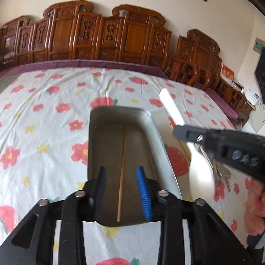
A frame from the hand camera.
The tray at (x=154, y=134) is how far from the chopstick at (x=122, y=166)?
roughly 8.4 cm
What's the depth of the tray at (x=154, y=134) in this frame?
Close to 23.3 cm.
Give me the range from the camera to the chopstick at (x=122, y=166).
About 21.7 cm.
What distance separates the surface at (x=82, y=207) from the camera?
Somewhere near 6.4 cm.
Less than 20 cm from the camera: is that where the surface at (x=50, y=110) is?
No
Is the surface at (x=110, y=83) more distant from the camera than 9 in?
Yes
